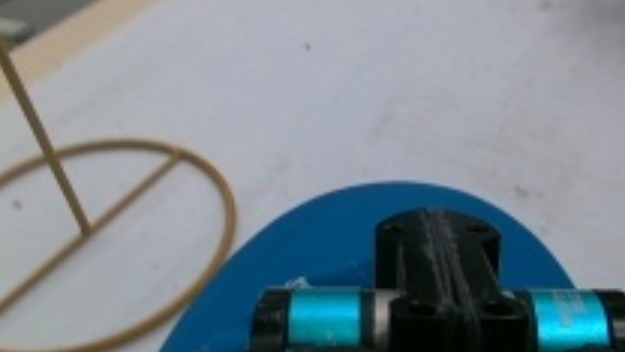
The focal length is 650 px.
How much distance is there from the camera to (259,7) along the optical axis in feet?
1.794

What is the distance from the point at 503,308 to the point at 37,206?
34.2 centimetres

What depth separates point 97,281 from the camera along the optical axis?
0.325 m

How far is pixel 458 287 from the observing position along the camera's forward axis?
9.0 centimetres

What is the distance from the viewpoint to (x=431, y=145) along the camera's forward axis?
1.276 feet

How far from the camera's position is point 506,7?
52.5 cm

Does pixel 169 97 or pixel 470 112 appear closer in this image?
pixel 470 112

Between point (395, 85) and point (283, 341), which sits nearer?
point (283, 341)

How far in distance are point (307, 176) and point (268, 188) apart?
0.024m

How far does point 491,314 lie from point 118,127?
378 mm

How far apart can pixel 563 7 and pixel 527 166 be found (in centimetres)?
21.3

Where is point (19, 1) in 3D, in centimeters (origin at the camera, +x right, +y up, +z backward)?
(-86.7, 51.4, -206.0)

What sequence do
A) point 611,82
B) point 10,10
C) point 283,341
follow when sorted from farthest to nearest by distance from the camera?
point 10,10
point 611,82
point 283,341

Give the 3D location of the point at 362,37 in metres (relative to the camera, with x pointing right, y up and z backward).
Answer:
(0.038, 0.103, -0.497)

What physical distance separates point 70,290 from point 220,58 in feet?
0.724

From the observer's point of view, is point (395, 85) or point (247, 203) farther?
point (395, 85)

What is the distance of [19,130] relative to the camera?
16.96 inches

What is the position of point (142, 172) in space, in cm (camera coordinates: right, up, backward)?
(-9.7, 0.1, -38.8)

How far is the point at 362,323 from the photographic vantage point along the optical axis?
86mm

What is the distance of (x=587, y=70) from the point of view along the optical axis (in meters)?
0.443

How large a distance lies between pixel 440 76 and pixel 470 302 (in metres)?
0.381

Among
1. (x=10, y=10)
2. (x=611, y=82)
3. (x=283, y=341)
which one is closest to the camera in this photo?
(x=283, y=341)

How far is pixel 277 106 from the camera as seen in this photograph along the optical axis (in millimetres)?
432
